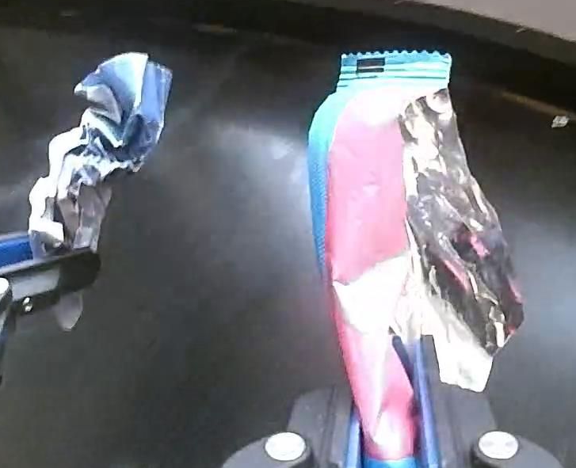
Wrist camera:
Q: If I'm looking through this camera, how far away is the point at <545, 118> in centimeters? Answer in a sentence.
A: From the lens, the point at <545, 118> is about 24.0 centimetres away.
Q: If I'm looking through this camera, how far away is the point at <150, 264> in centimeters? Answer in a sentence.
A: From the lens, the point at <150, 264> is about 27.1 centimetres away.
Q: If I'm looking through this camera, how far away is the point at <234, 48> in centimeters? Answer in a sentence.
A: From the lens, the point at <234, 48> is about 33.5 centimetres away.
Q: If I'm looking through this camera, how far away is the point at <359, 226> in centimeters? Answer in a sentence.
A: From the lens, the point at <359, 226> is about 10.3 centimetres away.
Q: If I'm looking through this camera, how far away is the point at <181, 28> in centimeters? Answer in a sentence.
A: From the lens, the point at <181, 28> is about 36.8 centimetres away.
